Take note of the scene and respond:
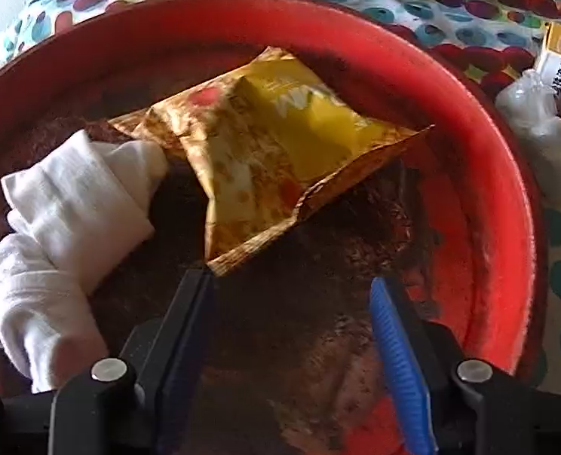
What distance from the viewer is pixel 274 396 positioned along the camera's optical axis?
0.18 metres

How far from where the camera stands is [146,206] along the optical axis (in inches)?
8.04

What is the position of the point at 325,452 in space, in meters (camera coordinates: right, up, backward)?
(0.017, -0.090, -0.169)

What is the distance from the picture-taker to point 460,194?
0.752 ft

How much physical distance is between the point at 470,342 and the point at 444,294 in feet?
0.09

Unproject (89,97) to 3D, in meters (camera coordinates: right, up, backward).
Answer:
(-0.127, 0.082, -0.279)

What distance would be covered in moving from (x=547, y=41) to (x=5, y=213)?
332 mm

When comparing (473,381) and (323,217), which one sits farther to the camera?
(323,217)

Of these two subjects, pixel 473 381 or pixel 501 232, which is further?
pixel 501 232

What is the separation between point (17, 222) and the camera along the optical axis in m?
0.19

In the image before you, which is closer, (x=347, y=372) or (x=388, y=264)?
(x=347, y=372)

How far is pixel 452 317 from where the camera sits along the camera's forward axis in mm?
196

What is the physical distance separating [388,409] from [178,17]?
10.41 inches

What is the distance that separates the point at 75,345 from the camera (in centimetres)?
16.1

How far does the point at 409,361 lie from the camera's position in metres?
0.08

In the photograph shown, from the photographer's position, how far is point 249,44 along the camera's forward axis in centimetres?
29.3

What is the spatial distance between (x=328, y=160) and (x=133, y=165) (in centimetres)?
8.8
